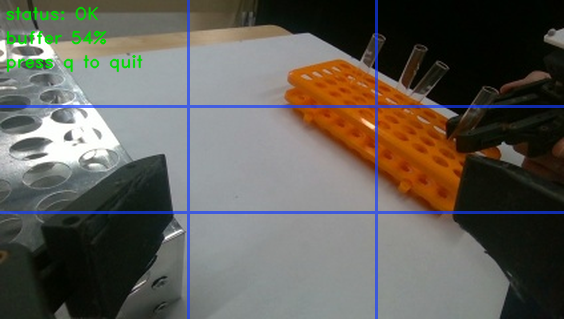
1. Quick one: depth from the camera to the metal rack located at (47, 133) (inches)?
6 in.
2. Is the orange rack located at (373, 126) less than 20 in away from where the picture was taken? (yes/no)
Yes.
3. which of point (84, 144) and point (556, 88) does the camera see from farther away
Point (556, 88).
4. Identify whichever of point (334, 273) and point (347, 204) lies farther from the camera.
Point (347, 204).
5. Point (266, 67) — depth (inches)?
18 in.
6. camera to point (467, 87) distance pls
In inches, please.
38 in.
